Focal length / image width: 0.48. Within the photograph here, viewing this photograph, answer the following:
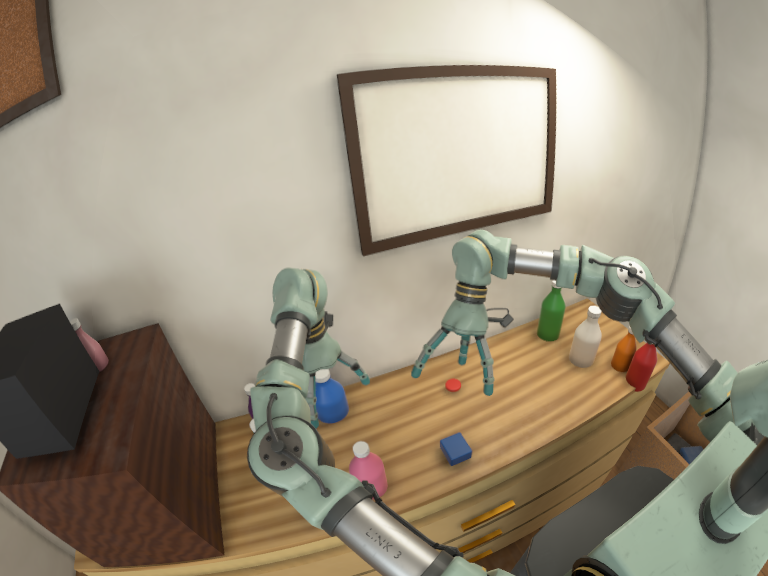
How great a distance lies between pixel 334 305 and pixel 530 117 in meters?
0.740

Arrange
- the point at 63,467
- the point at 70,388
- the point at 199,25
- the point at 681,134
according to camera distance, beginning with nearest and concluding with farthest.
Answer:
the point at 63,467, the point at 70,388, the point at 199,25, the point at 681,134

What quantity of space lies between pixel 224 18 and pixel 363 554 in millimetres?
902

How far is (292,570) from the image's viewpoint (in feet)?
2.433

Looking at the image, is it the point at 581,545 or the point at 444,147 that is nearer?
the point at 581,545

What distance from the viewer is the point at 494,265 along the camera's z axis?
0.651 metres

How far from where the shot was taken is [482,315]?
2.183 feet

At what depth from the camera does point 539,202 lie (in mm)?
1032

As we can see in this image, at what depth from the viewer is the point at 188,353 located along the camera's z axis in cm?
89.0

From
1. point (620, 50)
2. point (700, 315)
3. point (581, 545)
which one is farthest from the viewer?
point (700, 315)

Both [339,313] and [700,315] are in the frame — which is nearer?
[339,313]

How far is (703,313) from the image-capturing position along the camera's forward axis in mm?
1454

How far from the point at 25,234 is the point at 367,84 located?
882 mm

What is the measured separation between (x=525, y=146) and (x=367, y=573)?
133.7cm

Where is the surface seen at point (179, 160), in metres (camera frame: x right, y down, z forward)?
(-0.431, -0.269, 0.670)

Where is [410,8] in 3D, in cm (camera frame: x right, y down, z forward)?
(5.9, -62.3, 66.5)

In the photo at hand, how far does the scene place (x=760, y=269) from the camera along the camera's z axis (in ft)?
3.524

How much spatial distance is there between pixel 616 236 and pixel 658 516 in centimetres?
125.8

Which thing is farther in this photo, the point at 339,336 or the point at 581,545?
the point at 339,336

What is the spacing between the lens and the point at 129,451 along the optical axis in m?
0.483

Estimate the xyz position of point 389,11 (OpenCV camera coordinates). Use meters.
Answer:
(0.012, -0.604, 0.656)

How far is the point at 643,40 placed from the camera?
0.870m

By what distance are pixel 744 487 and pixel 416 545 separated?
0.338 m
